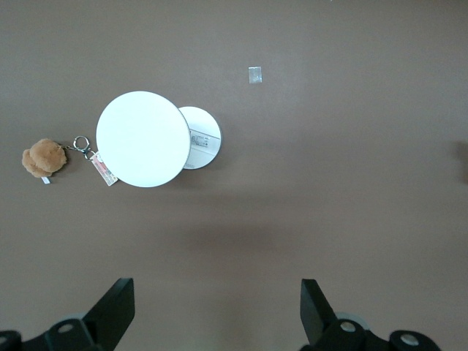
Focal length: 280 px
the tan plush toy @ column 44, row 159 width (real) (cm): 7.7
